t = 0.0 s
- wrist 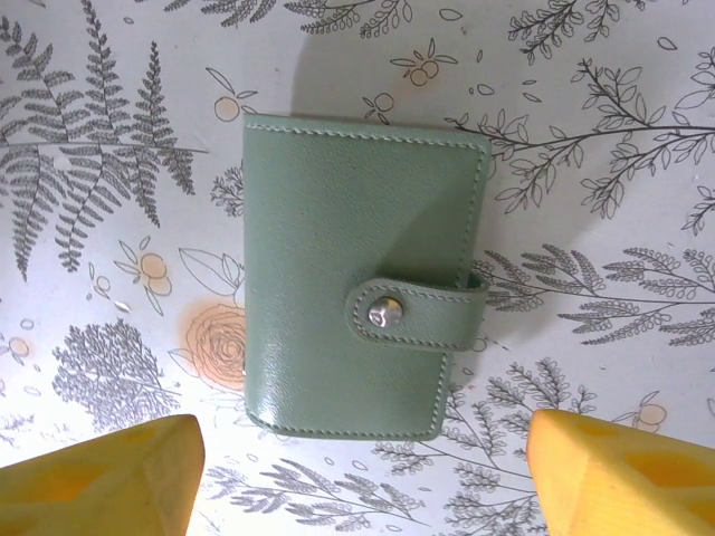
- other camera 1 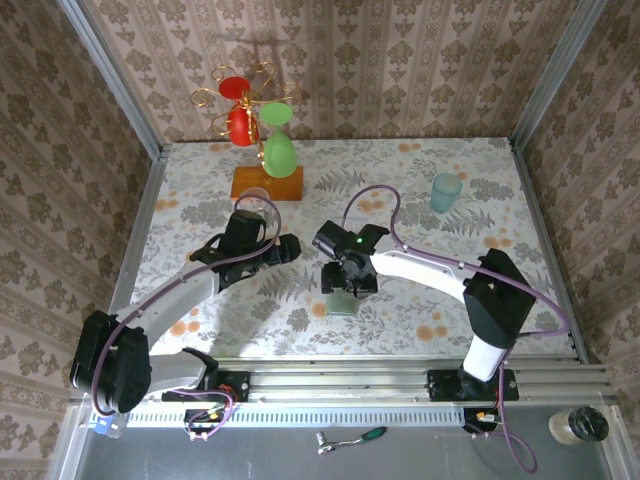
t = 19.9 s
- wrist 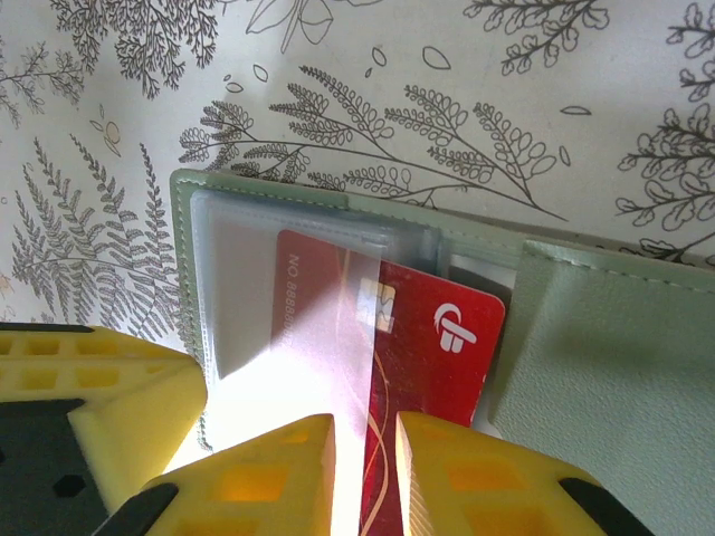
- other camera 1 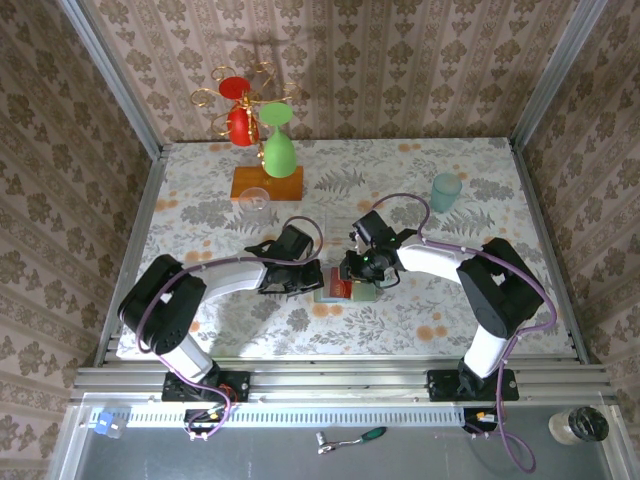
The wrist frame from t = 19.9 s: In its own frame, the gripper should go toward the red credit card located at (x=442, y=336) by 16 mm right and 21 mm up.
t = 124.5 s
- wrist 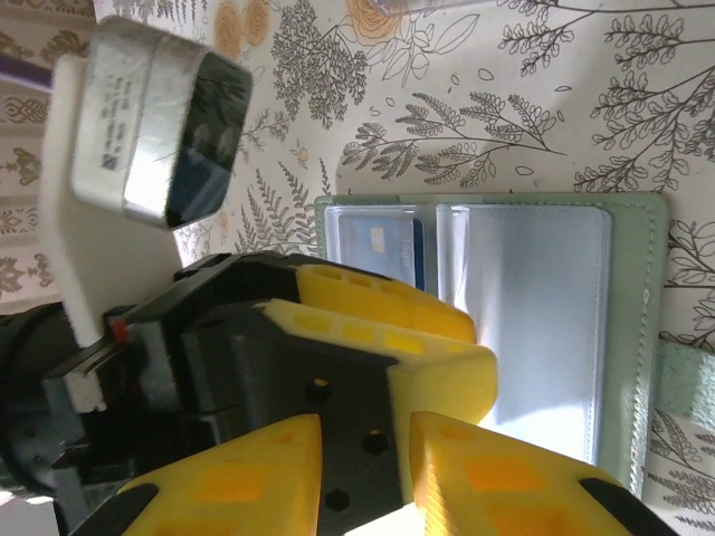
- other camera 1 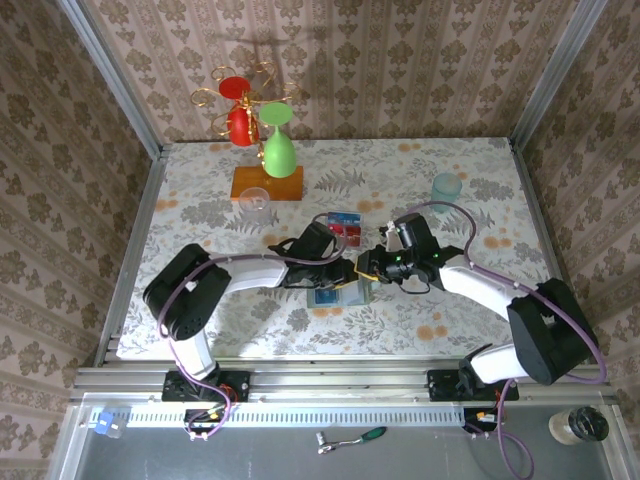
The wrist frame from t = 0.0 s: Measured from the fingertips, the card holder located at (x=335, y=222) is 60 mm away.
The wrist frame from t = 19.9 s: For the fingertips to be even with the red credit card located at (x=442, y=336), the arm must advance 6 mm.
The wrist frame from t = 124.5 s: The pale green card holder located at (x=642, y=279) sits 120 mm from the camera.
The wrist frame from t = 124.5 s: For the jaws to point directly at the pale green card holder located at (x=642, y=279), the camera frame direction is up.
